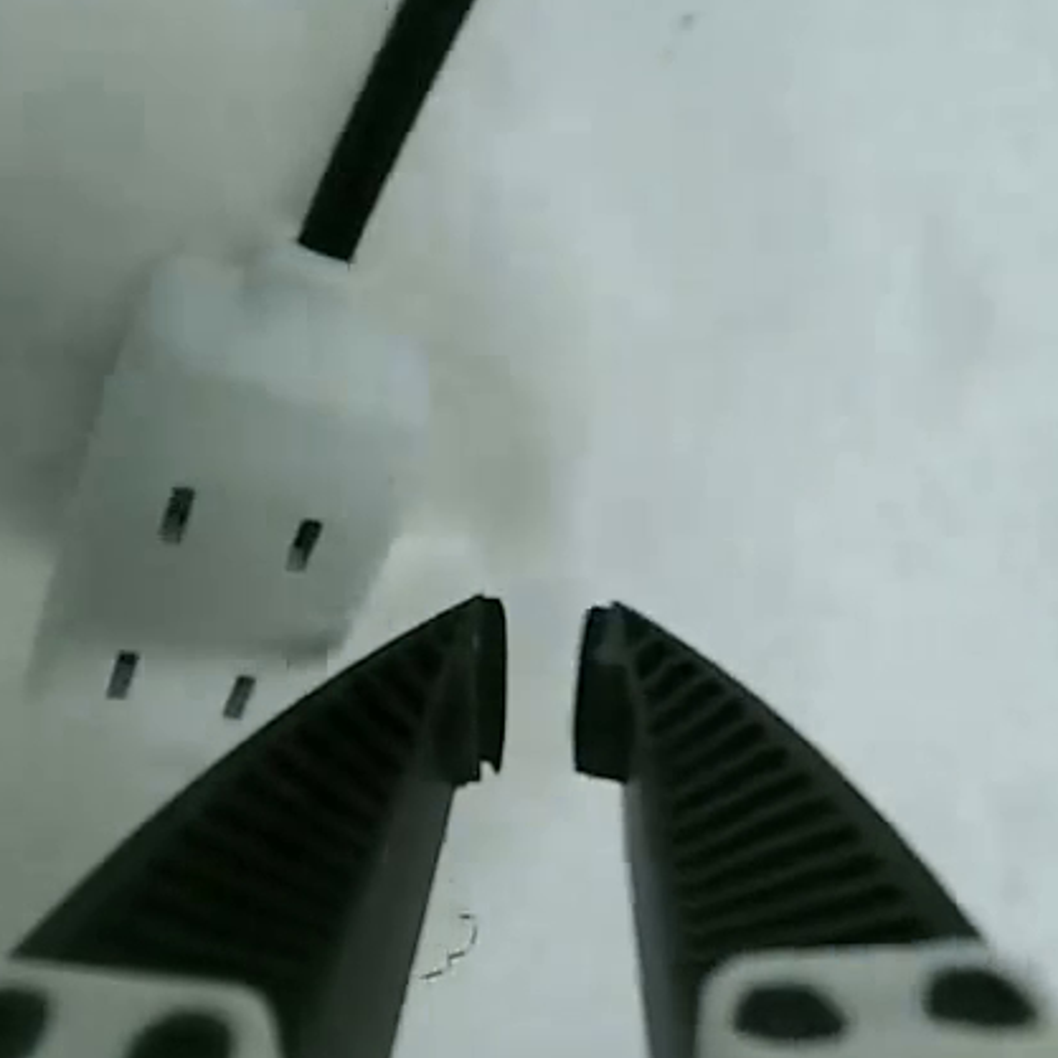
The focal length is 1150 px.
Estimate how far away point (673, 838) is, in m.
0.094
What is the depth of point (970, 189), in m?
0.116
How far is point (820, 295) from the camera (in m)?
0.126
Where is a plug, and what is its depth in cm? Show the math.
Pixel: (260, 432)
Edge pixels: (89, 452), (393, 542)
Apparent span = sqrt((393 - 89)^2 + (542 - 452)^2) = 317 px
Physical span: about 3.4 cm
Distance from the camera = focal length * physical span / apparent span = 1150 * 3.4 / 317 = 12.3 cm
